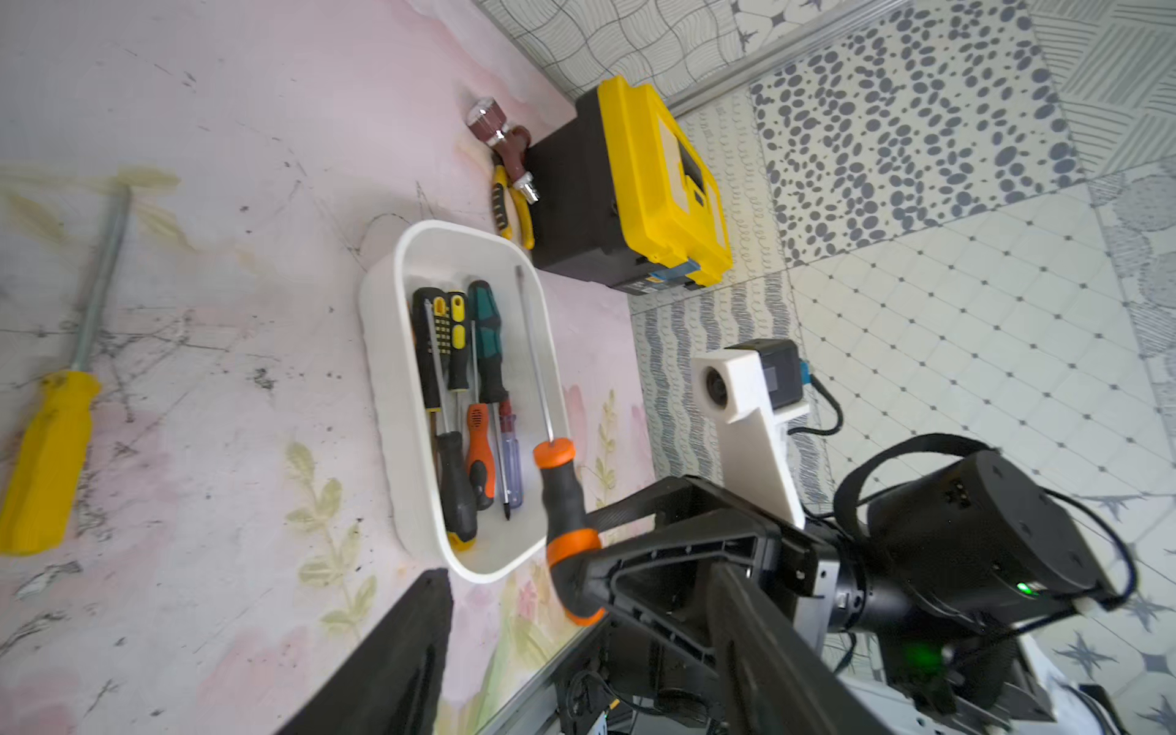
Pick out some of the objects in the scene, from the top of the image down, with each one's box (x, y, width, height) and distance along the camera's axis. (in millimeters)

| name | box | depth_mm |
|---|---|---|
| black and yellow toolbox | [526, 77, 207, 217] | 426 |
| yellow pliers | [491, 153, 44, 97] | 463 |
| white plastic bin | [359, 221, 210, 362] | 350 |
| green and black screwdriver | [467, 280, 56, 239] | 378 |
| black screwdriver | [410, 287, 40, 133] | 324 |
| black screwdriver | [447, 292, 23, 100] | 356 |
| black screwdriver | [427, 307, 50, 244] | 323 |

